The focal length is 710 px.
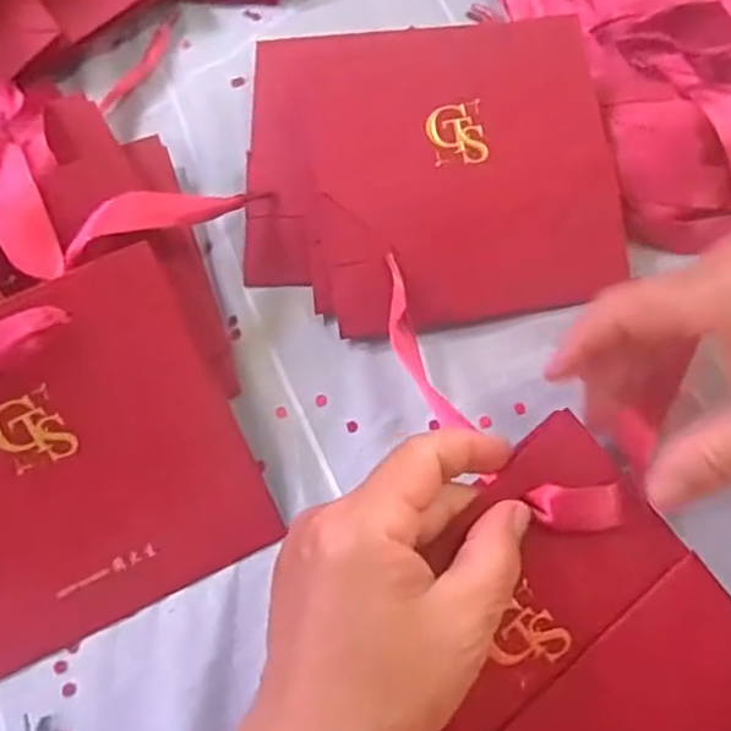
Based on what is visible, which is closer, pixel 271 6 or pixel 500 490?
pixel 500 490

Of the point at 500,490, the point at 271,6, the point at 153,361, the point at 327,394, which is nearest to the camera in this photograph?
the point at 500,490

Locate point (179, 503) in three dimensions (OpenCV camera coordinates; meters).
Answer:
(-0.076, 0.055, 0.318)

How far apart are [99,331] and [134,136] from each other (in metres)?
0.145

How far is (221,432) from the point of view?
1.035 feet

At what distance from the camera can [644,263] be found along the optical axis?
1.088ft

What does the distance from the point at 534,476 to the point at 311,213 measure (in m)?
0.161

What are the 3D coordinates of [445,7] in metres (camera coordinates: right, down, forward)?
(0.047, -0.209, 0.392)

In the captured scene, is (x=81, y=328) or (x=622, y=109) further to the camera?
(x=622, y=109)

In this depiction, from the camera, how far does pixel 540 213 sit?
12.81 inches

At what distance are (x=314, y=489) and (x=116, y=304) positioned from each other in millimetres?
114

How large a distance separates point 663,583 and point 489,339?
0.417ft

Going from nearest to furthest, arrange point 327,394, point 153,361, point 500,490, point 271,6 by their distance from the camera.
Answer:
point 500,490 < point 153,361 < point 327,394 < point 271,6

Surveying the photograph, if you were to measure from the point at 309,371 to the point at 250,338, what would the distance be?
0.033m

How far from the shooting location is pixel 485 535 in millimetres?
252

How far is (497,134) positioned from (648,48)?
10.9 centimetres

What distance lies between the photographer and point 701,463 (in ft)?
0.791

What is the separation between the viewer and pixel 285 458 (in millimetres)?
331

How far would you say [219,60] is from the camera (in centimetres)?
40.0

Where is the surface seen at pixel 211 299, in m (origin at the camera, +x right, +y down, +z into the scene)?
(-0.071, -0.033, 0.344)

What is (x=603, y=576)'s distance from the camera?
27.5cm

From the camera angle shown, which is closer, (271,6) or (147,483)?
(147,483)

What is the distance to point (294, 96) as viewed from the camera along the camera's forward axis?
0.347 metres
